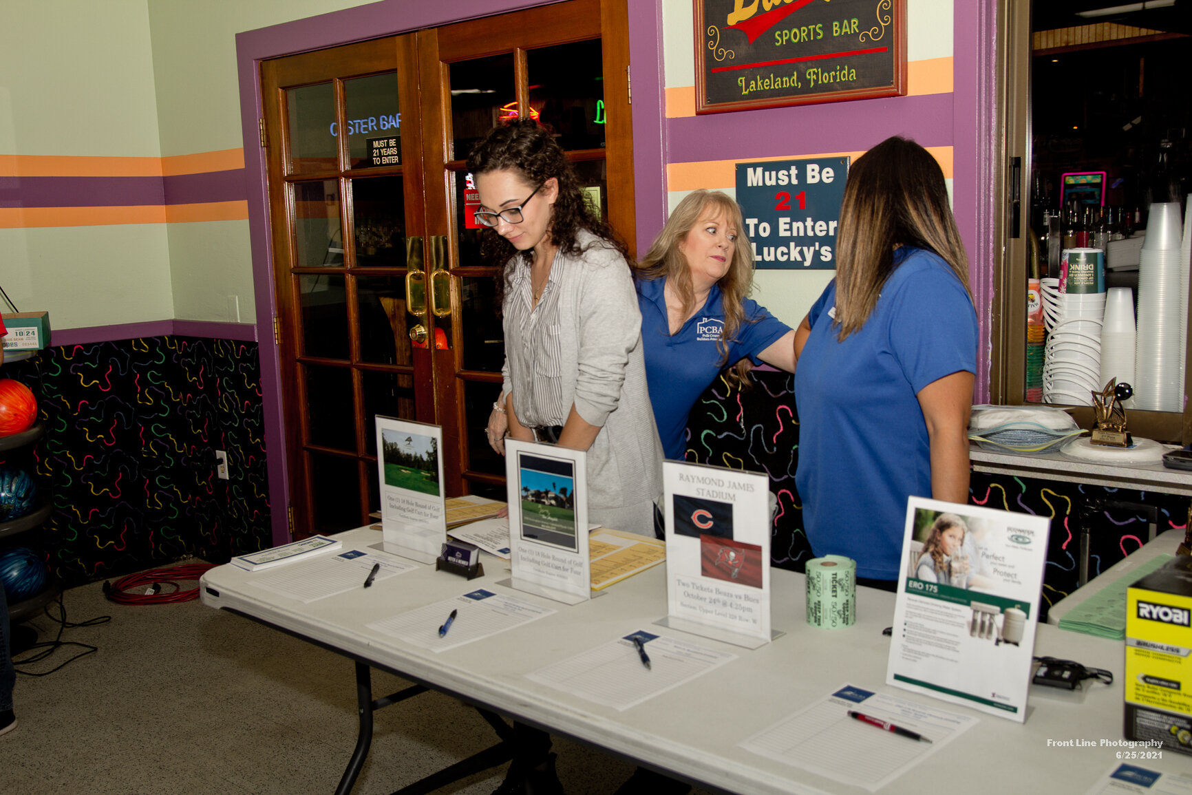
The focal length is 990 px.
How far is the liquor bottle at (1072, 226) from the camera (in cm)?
286.5
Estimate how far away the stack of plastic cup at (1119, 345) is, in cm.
266.2
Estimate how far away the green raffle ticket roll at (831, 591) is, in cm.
175.8
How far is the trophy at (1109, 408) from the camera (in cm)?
246.5
